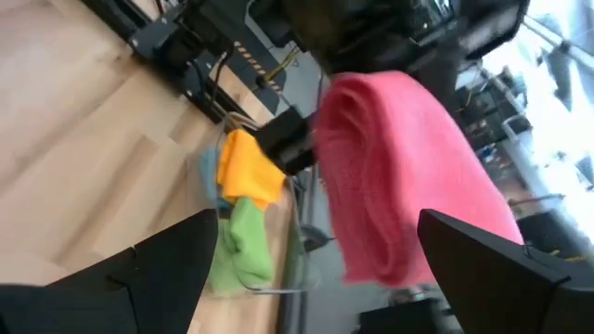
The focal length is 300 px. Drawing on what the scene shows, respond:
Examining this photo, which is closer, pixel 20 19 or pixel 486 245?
pixel 486 245

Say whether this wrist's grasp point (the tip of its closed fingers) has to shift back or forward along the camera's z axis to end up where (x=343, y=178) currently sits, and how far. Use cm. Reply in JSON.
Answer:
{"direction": "forward", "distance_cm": 2.9}

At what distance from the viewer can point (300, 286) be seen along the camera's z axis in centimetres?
54.5

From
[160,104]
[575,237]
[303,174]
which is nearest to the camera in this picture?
[160,104]

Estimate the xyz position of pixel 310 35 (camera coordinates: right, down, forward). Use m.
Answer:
(0.011, -0.088, 0.200)

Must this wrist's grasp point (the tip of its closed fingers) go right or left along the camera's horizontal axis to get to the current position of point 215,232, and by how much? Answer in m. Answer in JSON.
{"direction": "left", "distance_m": 0.038}

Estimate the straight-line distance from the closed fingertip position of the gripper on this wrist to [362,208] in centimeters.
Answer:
2.7

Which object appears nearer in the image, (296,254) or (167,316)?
(167,316)

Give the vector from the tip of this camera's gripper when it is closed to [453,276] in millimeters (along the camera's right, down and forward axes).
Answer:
(36, 13, -22)

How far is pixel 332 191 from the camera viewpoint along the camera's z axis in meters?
0.141

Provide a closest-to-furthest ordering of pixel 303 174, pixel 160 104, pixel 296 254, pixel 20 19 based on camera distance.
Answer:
1. pixel 20 19
2. pixel 160 104
3. pixel 296 254
4. pixel 303 174

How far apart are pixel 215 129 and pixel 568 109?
464.9 centimetres

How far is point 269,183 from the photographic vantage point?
19.07 inches

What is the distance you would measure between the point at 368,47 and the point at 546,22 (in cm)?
466.2

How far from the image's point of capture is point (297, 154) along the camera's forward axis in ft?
0.663

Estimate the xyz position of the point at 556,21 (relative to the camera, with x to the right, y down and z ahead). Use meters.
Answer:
(2.978, -1.665, 3.400)

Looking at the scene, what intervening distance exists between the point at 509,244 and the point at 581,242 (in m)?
3.018

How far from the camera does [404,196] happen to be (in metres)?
0.116

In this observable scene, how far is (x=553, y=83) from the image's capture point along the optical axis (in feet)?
11.929

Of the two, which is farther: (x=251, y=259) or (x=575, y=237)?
(x=575, y=237)

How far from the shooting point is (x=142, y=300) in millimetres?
62

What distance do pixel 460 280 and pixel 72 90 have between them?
1.501ft

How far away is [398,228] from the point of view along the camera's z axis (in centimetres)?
11.5

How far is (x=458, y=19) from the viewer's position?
7.02 inches

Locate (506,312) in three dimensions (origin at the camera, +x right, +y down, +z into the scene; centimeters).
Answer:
(4.9, 3.4, 6.9)

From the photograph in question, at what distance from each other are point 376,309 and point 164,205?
2167mm

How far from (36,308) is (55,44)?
0.474 meters
